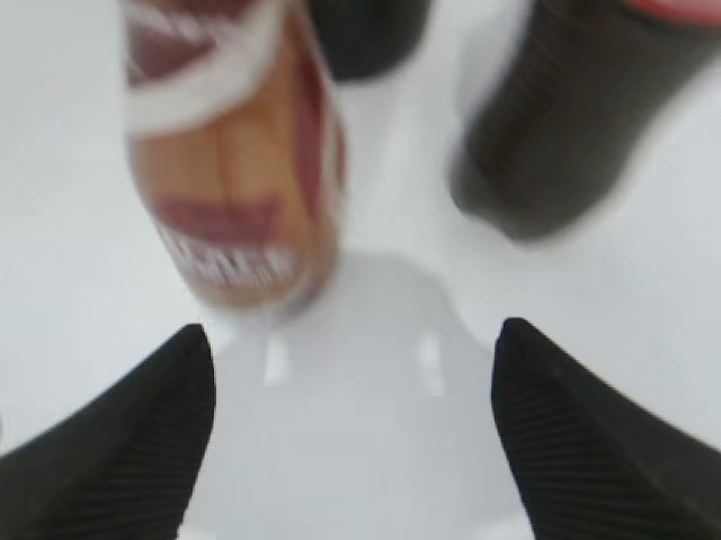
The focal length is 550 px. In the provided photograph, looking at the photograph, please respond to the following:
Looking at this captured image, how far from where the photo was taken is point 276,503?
0.115m

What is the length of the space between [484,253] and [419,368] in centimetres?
3.7

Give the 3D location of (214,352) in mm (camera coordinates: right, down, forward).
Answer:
(-35, 25, 132)

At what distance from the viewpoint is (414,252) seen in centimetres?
14.6

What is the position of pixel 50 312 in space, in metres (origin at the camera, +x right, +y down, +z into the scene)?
(-0.076, 0.015, 0.136)

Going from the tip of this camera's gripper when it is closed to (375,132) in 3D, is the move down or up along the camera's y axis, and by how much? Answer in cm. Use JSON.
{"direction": "up", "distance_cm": 6.1}

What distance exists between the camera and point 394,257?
0.475ft

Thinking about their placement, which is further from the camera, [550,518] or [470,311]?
[470,311]

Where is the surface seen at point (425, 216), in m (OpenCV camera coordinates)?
(0.017, -0.009, 0.152)

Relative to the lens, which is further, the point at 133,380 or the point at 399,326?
the point at 399,326

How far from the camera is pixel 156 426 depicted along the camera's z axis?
3.50 inches

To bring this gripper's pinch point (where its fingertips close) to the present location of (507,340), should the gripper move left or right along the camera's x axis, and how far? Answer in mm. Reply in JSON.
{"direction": "right", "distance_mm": 31}

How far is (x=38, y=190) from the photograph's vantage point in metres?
0.155

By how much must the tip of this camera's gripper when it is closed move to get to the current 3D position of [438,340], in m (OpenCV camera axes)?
(0.019, -0.004, 0.012)

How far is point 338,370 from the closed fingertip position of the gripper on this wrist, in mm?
9

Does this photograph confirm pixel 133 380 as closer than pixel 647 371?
Yes

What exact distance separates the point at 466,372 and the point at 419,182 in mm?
57

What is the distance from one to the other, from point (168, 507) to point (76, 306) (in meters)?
0.063

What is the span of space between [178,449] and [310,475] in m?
0.031

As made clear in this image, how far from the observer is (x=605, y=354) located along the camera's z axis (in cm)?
13.2

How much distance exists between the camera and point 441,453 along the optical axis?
0.120 m

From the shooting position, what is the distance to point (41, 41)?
0.618 feet

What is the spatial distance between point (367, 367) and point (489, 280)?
3.9 centimetres

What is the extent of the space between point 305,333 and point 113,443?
6.1 centimetres

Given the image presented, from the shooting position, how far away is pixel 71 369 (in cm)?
12.9
